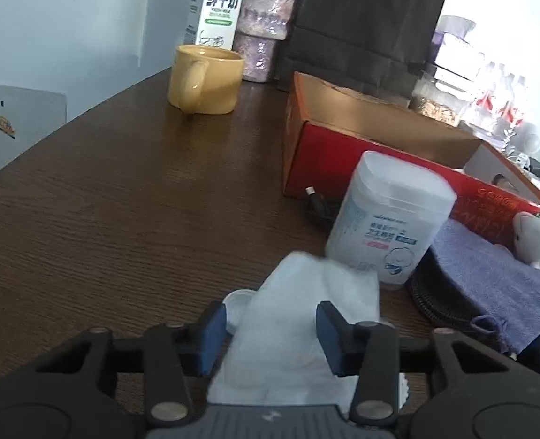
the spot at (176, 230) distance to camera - 0.241 meters
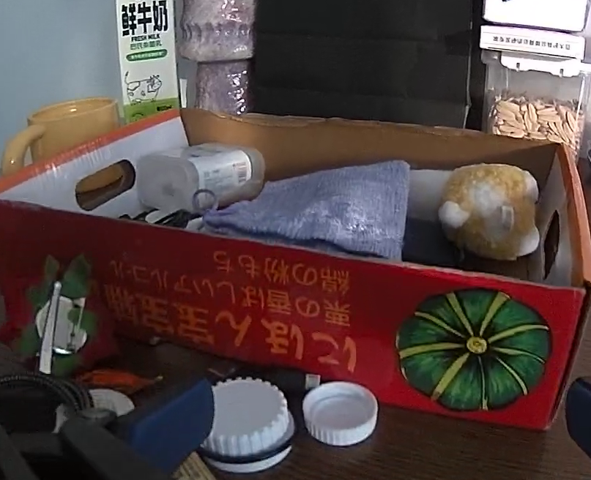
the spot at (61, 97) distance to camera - 0.978 meters
